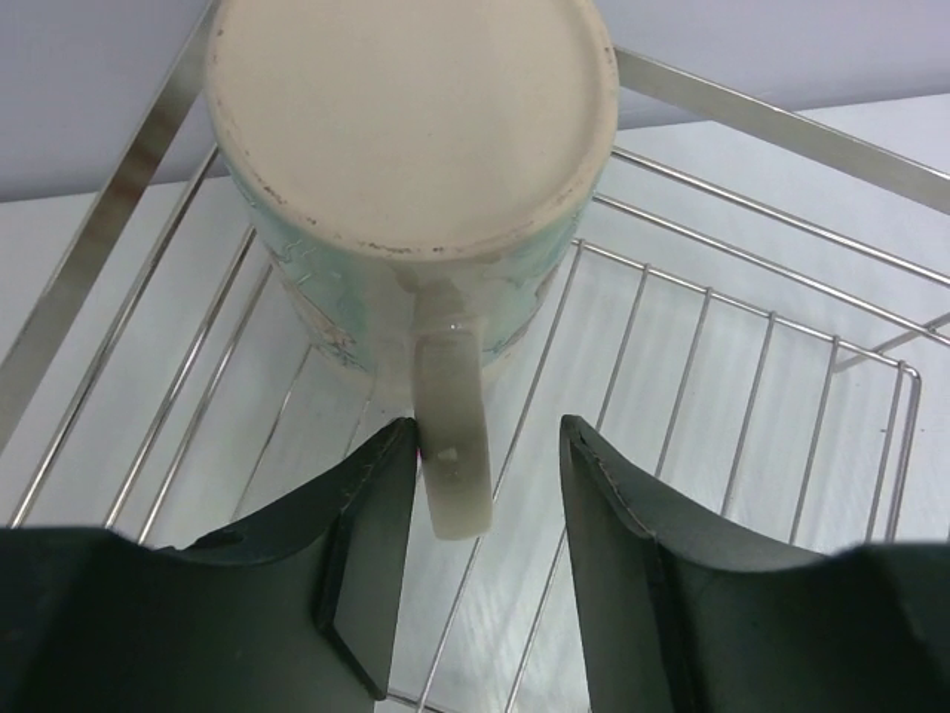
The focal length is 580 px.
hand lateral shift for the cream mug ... left 14 mm
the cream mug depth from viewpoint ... 106 mm
